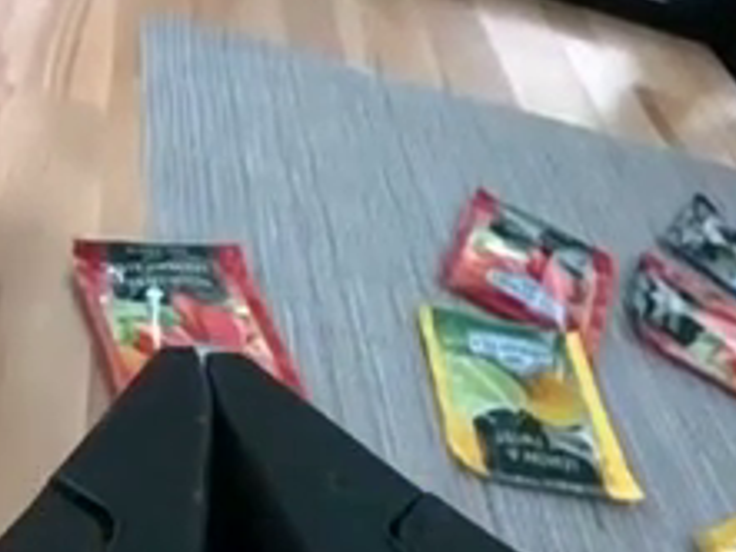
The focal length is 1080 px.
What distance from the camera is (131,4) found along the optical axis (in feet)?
1.659

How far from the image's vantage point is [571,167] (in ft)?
1.834

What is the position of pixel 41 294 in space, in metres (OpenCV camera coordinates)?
(-0.106, 0.006, 0.340)

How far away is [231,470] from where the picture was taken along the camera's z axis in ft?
0.281

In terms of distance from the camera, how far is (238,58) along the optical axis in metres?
0.508

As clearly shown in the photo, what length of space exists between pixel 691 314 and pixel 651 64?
0.854ft

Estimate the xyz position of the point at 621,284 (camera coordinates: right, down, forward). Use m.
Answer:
(0.104, 0.003, 0.496)

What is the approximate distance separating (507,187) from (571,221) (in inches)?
1.23

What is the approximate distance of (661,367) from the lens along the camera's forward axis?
0.460 m

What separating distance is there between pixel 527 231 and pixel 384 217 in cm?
6.9

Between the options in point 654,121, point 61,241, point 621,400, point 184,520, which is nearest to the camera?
point 184,520

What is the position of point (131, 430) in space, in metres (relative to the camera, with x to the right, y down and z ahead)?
(-0.019, 0.012, 0.083)

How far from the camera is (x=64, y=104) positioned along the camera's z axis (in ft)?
1.390

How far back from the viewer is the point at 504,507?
364 millimetres

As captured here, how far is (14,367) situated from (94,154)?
0.394 ft

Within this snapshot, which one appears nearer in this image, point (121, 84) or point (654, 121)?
point (121, 84)

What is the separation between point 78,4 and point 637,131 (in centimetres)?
30.9

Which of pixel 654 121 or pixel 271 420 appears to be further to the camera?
pixel 654 121

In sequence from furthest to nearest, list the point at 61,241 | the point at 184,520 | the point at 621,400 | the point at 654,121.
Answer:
the point at 654,121, the point at 621,400, the point at 61,241, the point at 184,520

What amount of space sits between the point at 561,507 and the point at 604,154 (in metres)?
0.255

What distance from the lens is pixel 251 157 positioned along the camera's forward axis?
450 mm

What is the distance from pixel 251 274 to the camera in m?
0.394

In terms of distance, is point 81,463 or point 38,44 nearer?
point 81,463
